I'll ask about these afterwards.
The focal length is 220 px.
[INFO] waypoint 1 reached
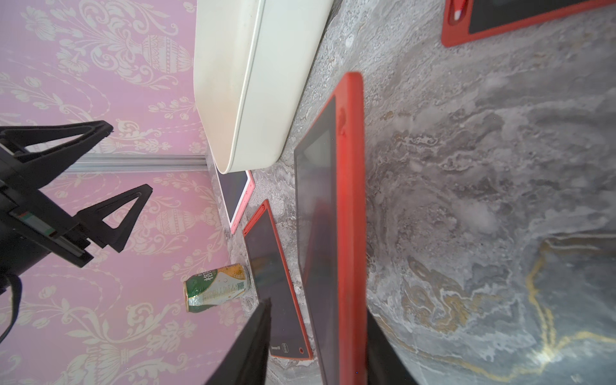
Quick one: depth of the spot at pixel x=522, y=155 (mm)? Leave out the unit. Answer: 114
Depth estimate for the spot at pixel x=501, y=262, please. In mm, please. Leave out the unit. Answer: 125
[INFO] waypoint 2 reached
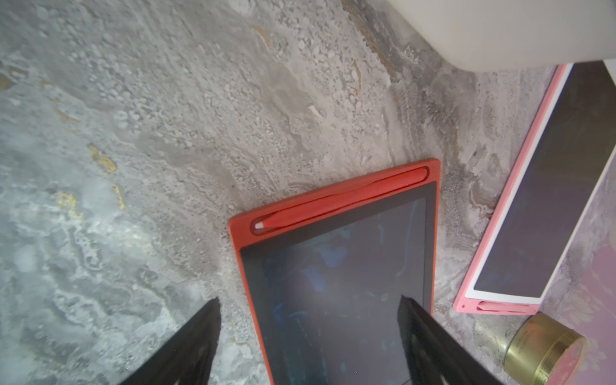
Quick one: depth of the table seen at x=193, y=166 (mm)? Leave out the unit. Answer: 97
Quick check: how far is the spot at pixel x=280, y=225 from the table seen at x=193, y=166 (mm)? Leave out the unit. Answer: 50
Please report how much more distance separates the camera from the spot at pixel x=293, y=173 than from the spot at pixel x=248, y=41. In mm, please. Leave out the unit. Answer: 23
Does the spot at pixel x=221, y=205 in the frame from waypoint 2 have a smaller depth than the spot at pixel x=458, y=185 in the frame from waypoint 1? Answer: Yes.
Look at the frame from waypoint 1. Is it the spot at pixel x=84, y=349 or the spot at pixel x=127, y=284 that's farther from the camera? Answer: spot at pixel x=127, y=284
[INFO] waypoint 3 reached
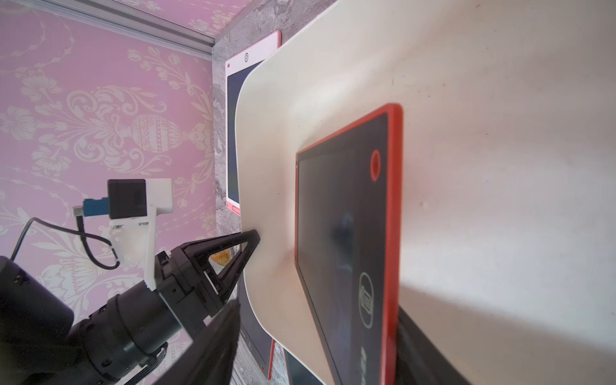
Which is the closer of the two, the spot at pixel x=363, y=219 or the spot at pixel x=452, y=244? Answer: spot at pixel x=363, y=219
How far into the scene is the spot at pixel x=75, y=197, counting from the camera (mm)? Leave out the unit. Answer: 435
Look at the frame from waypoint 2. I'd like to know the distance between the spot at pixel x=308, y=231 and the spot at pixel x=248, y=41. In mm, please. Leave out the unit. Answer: 92
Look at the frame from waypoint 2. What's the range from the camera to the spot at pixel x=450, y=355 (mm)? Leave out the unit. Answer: 63
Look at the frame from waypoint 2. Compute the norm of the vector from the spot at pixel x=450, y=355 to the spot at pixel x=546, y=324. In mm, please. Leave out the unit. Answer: 376
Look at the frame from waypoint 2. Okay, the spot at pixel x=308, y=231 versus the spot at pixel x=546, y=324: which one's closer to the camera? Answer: spot at pixel x=308, y=231
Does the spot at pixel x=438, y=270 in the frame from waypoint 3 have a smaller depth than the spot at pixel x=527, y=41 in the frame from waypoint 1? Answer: No.
